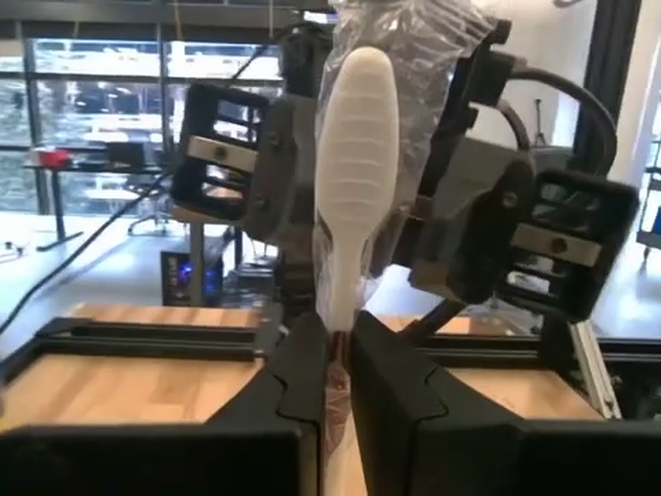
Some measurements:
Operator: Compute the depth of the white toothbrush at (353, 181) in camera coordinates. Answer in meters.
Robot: about 0.088 meters
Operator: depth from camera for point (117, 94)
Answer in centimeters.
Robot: about 418.0 centimeters
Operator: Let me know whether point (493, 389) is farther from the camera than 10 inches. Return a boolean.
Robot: true
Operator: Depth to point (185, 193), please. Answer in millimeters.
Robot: about 199 millimeters
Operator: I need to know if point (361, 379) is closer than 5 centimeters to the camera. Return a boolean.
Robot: false
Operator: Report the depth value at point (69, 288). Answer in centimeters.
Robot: about 305.9 centimeters
